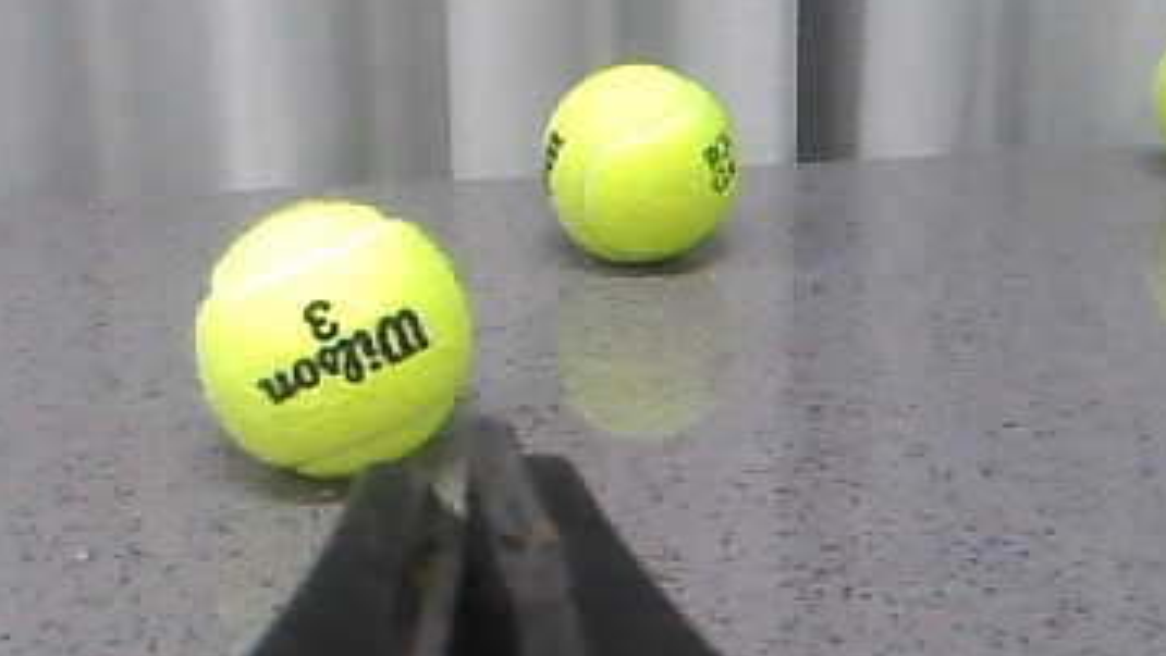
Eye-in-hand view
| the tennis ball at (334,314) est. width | 66mm |
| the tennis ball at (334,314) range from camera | 374mm |
